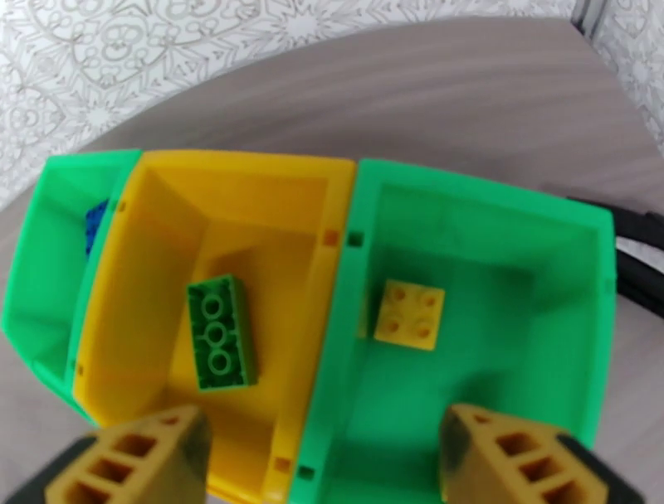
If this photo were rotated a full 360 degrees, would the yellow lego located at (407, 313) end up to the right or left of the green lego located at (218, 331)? right
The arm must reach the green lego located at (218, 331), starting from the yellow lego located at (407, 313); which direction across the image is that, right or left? left
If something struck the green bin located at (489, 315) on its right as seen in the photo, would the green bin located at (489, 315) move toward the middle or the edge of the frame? the middle
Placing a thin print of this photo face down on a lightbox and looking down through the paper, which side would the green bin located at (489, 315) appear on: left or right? left
